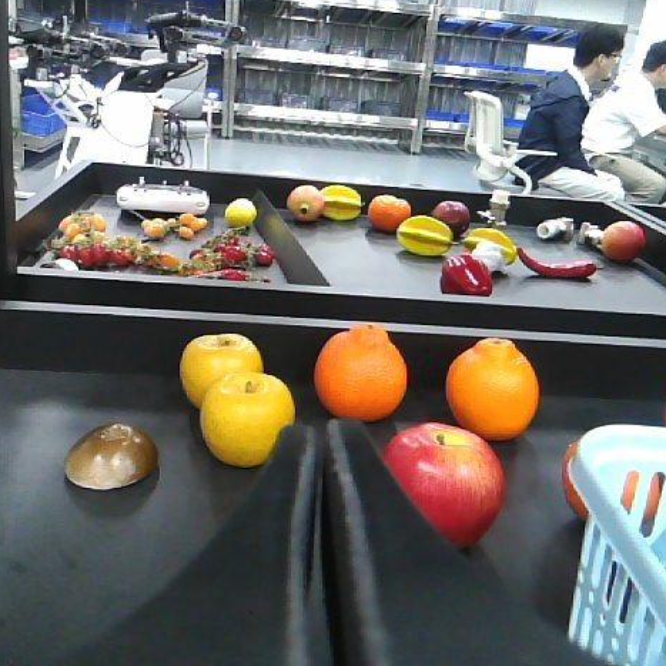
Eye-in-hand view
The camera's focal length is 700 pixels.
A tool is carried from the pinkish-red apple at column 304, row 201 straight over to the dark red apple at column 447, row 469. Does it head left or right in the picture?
Right
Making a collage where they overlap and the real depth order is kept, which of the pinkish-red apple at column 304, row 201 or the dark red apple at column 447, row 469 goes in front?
The dark red apple
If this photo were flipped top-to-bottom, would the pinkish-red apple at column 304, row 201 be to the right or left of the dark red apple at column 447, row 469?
Left
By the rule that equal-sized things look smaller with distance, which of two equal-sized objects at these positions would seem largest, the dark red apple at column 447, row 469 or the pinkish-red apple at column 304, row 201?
The dark red apple
